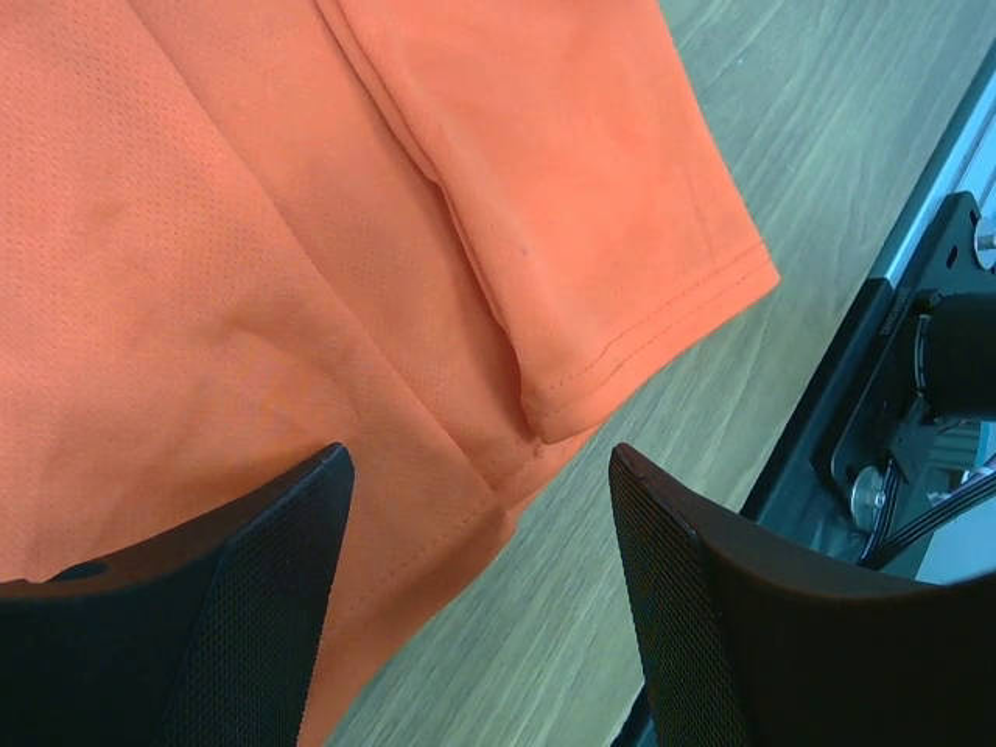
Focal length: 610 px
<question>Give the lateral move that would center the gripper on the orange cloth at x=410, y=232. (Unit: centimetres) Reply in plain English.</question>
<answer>Should be 1.8 centimeters to the left.</answer>
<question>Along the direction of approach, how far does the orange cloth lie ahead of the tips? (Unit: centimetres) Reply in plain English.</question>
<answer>5.1 centimeters ahead.</answer>
